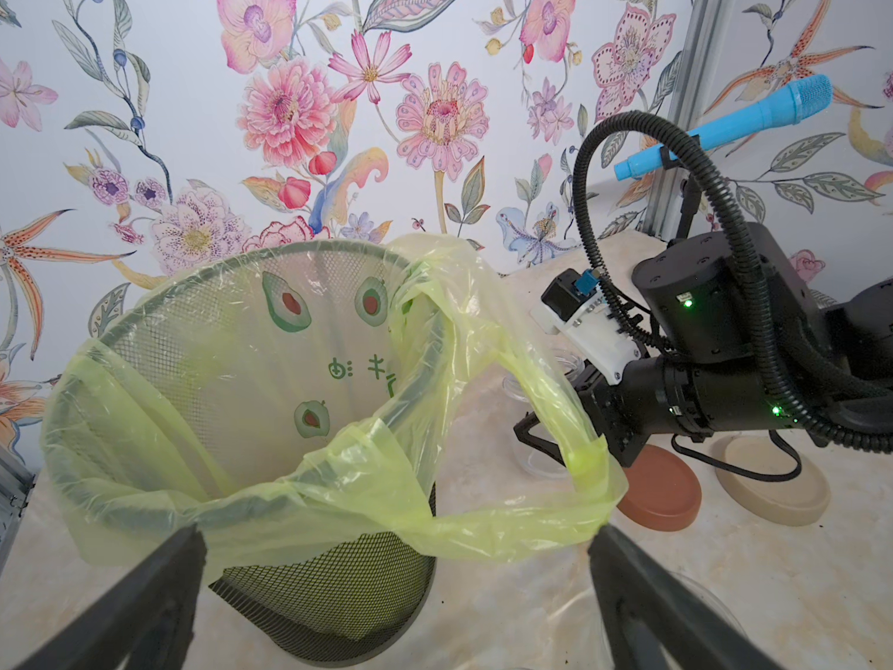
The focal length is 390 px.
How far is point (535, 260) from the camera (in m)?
0.774
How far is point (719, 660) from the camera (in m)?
0.061
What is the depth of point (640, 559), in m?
0.082
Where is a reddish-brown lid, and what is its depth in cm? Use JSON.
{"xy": [659, 503], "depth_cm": 38.0}
